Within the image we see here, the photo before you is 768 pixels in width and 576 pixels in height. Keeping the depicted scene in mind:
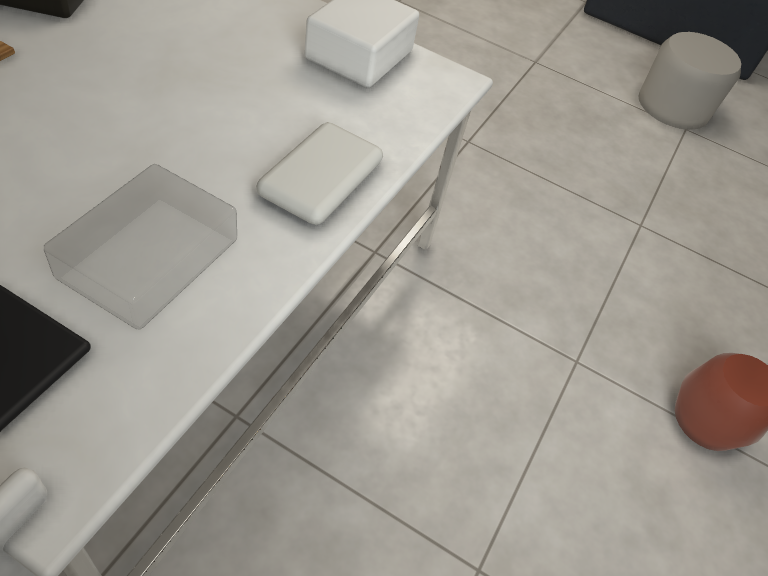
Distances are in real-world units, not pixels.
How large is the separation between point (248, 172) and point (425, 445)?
0.959 meters

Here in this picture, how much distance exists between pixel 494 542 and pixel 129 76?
5.151 ft

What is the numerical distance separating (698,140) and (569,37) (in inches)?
35.81

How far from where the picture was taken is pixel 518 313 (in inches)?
93.19

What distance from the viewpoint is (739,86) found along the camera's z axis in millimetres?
3549

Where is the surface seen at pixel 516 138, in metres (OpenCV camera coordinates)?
(0.587, -0.663, 2.986)

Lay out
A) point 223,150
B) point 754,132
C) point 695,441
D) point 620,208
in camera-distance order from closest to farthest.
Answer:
point 223,150 < point 695,441 < point 620,208 < point 754,132

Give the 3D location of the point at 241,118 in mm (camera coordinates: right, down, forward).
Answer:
(-357, -424, 1686)

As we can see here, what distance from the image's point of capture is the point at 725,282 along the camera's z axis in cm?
261.9

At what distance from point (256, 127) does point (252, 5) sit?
1.850ft

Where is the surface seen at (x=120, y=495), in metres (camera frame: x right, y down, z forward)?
(-0.422, 0.333, 1.080)

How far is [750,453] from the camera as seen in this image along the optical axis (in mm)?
2153

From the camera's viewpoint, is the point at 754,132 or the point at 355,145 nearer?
the point at 355,145

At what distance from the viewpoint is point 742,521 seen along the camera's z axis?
2.002 metres

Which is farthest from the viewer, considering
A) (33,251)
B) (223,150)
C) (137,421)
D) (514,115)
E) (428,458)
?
(514,115)

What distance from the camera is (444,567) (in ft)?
5.871

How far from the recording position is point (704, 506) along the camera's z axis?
6.606ft

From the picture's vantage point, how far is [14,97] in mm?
1610

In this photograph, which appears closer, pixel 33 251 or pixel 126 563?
pixel 33 251

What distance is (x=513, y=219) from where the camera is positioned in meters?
2.660

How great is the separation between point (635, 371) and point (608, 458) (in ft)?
1.199

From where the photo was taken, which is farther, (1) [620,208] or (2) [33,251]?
(1) [620,208]

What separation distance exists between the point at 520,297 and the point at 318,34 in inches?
45.35
